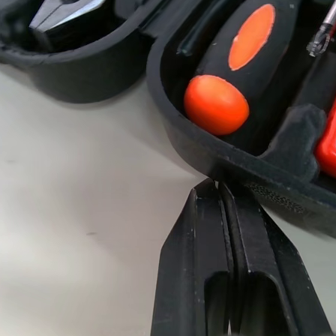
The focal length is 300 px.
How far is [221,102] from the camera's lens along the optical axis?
0.09 m

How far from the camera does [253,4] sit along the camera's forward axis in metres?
0.10

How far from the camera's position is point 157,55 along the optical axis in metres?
0.09

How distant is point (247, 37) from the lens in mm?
95

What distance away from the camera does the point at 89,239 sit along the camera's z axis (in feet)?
0.33

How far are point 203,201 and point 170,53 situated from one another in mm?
48

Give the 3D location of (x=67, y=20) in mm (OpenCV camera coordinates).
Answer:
(-33, -49, 101)

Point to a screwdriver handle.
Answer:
[243, 60]

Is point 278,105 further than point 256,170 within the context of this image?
Yes

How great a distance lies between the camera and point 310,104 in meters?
0.09

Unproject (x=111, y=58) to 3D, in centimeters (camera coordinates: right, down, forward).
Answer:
(-1.8, -3.6, 10.0)

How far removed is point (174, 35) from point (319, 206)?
0.07 meters

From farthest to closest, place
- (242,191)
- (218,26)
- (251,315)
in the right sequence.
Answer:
1. (218,26)
2. (242,191)
3. (251,315)

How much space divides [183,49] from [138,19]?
0.055ft

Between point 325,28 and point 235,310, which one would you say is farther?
point 325,28

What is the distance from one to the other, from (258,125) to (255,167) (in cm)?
3.6

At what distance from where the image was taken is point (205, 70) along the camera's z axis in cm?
9.4

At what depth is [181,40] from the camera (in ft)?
0.32
